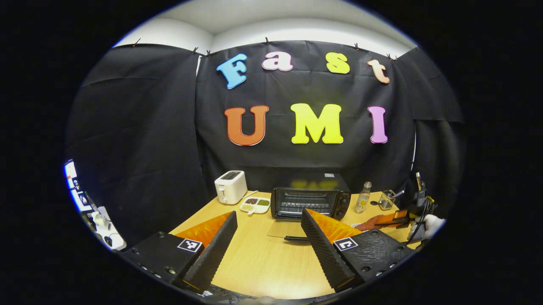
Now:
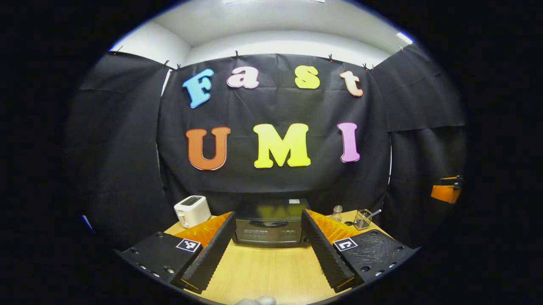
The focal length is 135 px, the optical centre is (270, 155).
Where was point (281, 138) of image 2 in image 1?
[317, 116]
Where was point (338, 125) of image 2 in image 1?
[368, 108]
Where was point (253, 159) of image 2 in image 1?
[291, 135]
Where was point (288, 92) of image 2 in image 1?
[321, 76]
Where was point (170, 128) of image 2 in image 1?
[208, 108]
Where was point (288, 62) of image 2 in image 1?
[318, 48]
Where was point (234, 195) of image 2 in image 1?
[271, 170]
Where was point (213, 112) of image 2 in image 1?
[251, 92]
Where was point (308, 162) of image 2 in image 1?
[341, 140]
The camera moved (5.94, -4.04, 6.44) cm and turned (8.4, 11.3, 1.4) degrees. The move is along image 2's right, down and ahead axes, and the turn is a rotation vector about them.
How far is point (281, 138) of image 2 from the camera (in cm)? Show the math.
Match in image 1: (317, 116)
Lens distortion: too large to triangulate
Estimated depth ≈ 78.6 cm
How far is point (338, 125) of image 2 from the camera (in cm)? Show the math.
Match in image 1: (368, 108)
Lens distortion: too large to triangulate
Estimated depth ≈ 75.1 cm
